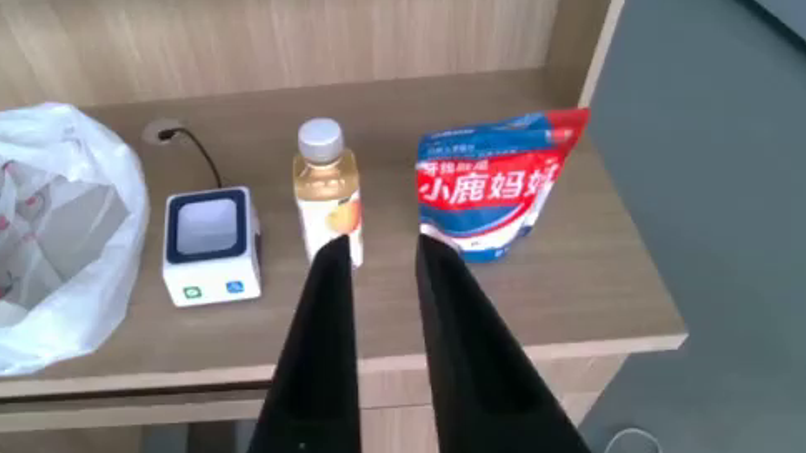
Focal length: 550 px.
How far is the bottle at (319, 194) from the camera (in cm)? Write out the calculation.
Physical size ≈ 6.0 cm
Endpoints: (295, 197), (360, 190)
Size in the image = sqrt((360 - 295)^2 + (197 - 190)^2) = 65 px
Depth = focal length * physical size / size in the image = 550 * 6.0 / 65 = 50.8 cm
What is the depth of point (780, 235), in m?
1.611
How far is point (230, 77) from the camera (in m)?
0.814
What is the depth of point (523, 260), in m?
0.610
